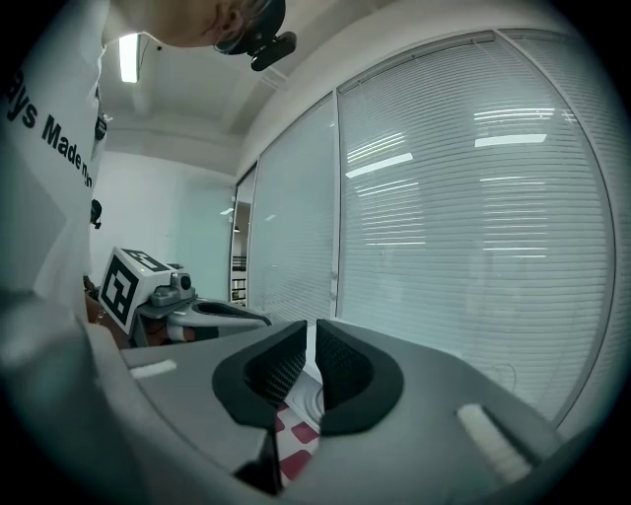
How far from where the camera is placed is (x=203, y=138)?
2.041 meters

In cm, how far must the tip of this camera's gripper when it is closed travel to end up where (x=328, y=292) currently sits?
58.9

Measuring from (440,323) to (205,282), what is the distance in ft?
9.761

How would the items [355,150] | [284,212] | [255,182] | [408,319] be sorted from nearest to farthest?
[408,319] → [355,150] → [284,212] → [255,182]

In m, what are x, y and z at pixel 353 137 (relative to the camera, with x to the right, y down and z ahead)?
(0.188, -0.567, 0.633)

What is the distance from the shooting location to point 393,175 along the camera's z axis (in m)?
0.490

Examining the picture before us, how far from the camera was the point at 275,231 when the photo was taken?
3.723 ft

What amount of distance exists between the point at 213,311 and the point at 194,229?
9.009 ft

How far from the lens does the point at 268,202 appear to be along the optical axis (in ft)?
4.260

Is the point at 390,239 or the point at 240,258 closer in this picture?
the point at 390,239

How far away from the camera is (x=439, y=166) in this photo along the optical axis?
0.369 metres

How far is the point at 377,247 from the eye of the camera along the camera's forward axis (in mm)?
522

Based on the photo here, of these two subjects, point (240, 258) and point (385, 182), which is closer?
point (385, 182)

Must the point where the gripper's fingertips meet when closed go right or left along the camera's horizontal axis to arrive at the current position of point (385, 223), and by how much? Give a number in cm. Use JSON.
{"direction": "right", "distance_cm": 26.0}

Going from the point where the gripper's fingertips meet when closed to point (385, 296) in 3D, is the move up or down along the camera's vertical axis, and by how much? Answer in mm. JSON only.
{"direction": "down", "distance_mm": 110}

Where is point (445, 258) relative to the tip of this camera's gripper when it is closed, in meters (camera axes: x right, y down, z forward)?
(0.394, -0.027, 0.257)

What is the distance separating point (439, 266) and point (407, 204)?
0.228m

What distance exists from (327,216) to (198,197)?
2608 mm

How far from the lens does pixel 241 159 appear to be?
2434 millimetres

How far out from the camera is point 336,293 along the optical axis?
2.027 feet

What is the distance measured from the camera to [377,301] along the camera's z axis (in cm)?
50.4

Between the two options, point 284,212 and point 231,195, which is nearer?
point 284,212

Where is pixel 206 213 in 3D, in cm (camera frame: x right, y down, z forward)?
(-190.4, -63.9, 221.4)

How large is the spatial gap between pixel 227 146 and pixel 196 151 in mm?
618

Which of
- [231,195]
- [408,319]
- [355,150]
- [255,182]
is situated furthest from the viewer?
[231,195]

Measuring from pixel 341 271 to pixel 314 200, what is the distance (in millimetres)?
436

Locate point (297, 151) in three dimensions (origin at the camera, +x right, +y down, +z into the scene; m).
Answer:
(-0.143, -0.755, 1.011)
